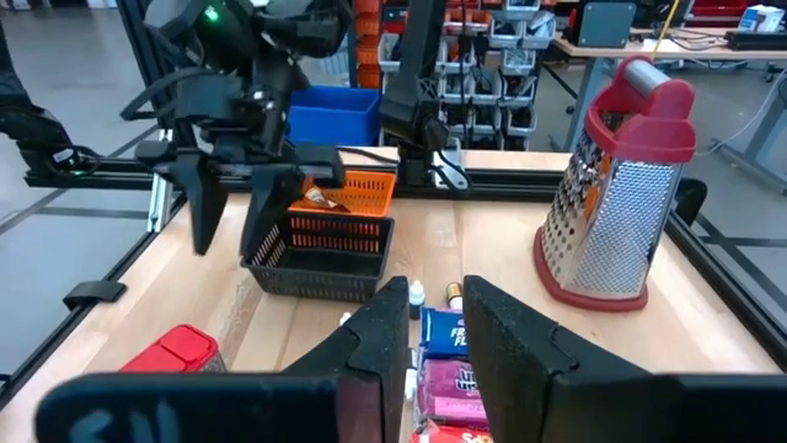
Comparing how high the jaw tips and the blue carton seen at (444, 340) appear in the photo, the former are higher.
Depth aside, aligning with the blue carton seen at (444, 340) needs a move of 2.2 cm right and 10.7 cm down.
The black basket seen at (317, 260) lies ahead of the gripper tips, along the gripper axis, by 36.7 cm.
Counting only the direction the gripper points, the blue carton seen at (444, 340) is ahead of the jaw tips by 12.2 cm.
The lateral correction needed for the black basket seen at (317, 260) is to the left.
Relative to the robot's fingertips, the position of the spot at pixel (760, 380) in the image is lower.
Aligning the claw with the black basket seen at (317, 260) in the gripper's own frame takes 11.0 cm left and 16.8 cm down.
